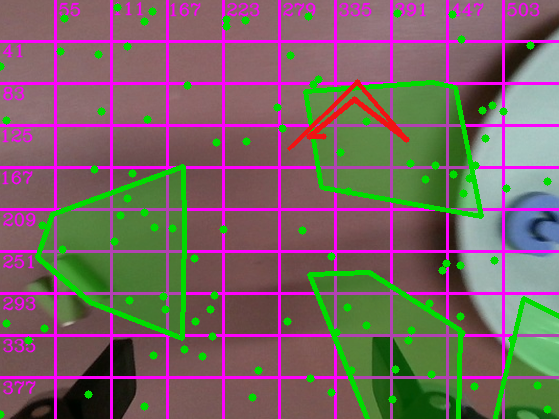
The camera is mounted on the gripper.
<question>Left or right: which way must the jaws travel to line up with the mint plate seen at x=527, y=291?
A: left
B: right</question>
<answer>B</answer>
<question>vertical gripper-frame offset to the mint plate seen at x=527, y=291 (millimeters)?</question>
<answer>5 mm up</answer>
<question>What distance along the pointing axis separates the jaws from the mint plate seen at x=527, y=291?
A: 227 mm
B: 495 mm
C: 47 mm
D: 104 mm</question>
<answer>C</answer>
